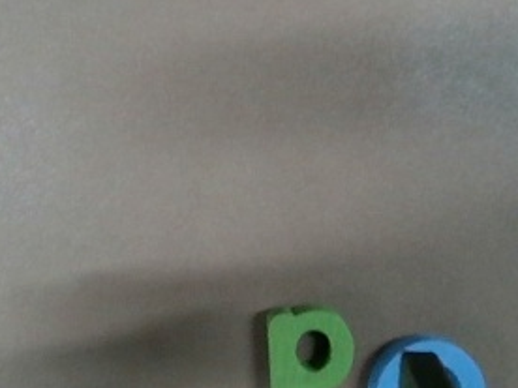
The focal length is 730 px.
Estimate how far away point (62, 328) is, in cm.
21.1
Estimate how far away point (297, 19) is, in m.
0.22
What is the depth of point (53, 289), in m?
0.21
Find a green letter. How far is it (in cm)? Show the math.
Location: (318, 372)
Endpoints: (269, 368), (351, 364)
Apparent span = sqrt((351 - 269)^2 + (368 - 364)^2) = 82 px
Real span ≈ 2.4 cm
Depth = focal length * real span / apparent span = 730 * 2.4 / 82 = 21.4 cm
